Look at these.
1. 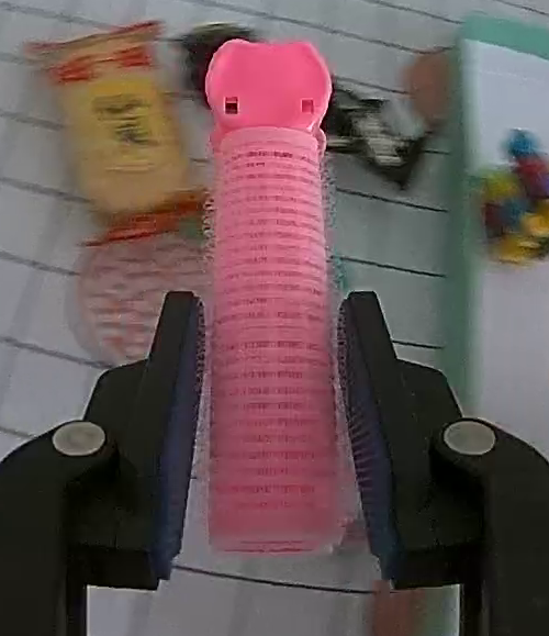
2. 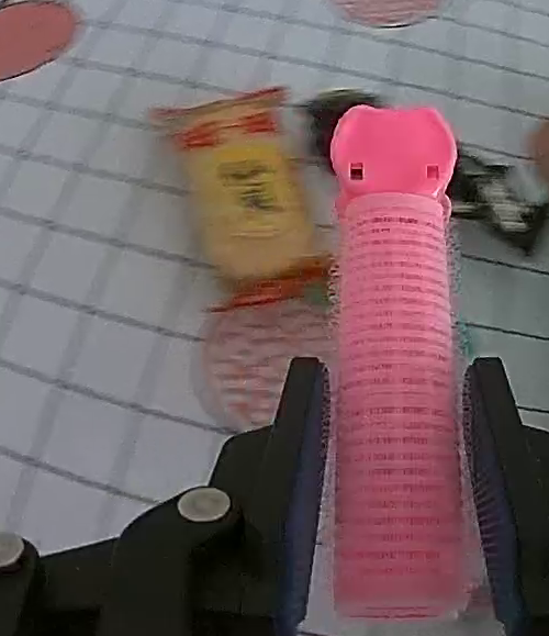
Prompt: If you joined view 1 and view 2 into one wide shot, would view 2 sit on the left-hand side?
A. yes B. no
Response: A. yes

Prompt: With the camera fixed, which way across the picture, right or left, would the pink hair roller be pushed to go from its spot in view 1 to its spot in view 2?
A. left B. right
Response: B. right

